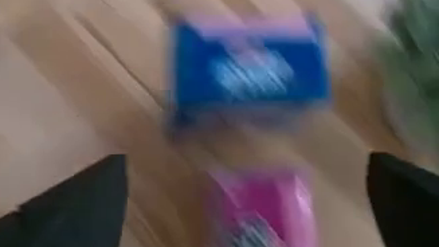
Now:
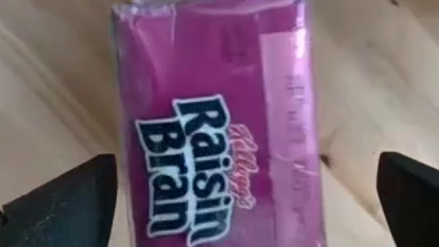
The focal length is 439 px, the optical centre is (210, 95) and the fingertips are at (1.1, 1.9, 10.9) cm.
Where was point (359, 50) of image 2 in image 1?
[352, 193]
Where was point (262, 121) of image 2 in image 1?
[286, 233]
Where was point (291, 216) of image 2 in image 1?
out of view
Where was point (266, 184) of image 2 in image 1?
out of view
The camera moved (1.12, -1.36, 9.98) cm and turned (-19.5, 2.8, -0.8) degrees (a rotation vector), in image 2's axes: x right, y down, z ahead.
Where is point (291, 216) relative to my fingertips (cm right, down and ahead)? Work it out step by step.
Same point in image 1: out of view, so can't triangulate
Depth by eye: about 9.4 cm
Right of the camera = (x - centre x) * depth / focal length = (291 - 210) * 9.4 / 439 = 1.7 cm
Down from the camera = (y - centre y) * depth / focal length = (216 - 95) * 9.4 / 439 = 2.6 cm
Offset = (right, down, depth) - fingertips = (1.7, 2.6, 9.4) - (1.1, 1.9, 10.9) = (0.6, 0.7, -1.5) cm
Is that point where the fingertips would close? yes
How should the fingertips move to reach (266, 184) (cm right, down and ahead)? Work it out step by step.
Same point in image 1: out of view, so can't triangulate
Depth by eye: about 9.3 cm
Right of the camera = (x - centre x) * depth / focal length = (266 - 210) * 9.3 / 439 = 1.2 cm
Down from the camera = (y - centre y) * depth / focal length = (184 - 95) * 9.3 / 439 = 1.9 cm
Offset = (right, down, depth) - fingertips = (1.2, 1.9, 9.3) - (1.1, 1.9, 10.9) = (0.1, 0.0, -1.6) cm
Is that point where the fingertips would close? yes
